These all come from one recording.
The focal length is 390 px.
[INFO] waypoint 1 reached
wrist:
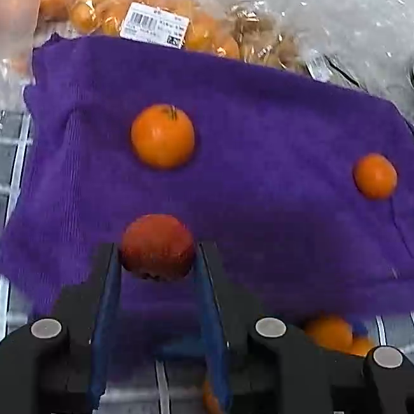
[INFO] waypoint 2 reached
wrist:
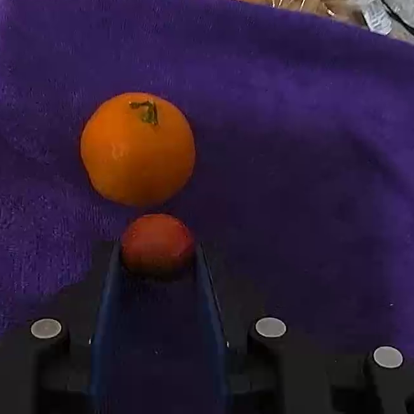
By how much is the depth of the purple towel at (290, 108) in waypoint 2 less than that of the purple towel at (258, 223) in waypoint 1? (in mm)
61
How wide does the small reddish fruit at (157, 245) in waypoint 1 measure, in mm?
23
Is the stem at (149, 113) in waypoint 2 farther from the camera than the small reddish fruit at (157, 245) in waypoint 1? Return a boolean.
True
